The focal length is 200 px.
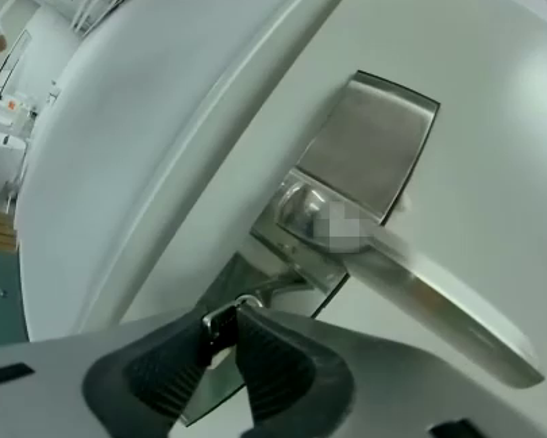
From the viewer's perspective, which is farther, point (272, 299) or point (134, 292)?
point (134, 292)

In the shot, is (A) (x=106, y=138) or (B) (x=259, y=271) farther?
(A) (x=106, y=138)

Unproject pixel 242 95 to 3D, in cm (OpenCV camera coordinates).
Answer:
(-3.1, -14.7, 21.8)

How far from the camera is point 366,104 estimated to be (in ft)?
0.472

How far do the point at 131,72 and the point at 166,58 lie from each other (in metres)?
0.193

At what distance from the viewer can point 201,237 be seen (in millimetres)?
166

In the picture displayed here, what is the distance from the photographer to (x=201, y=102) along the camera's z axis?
0.860ft

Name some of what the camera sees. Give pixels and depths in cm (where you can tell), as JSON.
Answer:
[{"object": "key", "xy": [214, 326], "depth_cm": 9.8}, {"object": "white door", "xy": [543, 110]}, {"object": "brushed metal lock plate", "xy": [370, 135], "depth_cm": 13.9}, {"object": "lever handle", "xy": [455, 306]}]

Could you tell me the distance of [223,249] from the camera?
0.521 feet

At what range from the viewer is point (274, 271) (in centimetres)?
13.8

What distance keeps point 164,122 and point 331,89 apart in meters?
0.271

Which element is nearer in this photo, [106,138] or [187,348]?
[187,348]

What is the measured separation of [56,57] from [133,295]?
15.226ft

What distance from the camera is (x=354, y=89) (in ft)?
0.488

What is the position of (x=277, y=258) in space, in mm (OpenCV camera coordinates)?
(3, 27, 138)

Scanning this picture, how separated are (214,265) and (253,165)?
3.49 inches

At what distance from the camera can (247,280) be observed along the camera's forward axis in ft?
0.467

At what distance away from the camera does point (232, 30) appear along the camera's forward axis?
0.291 metres
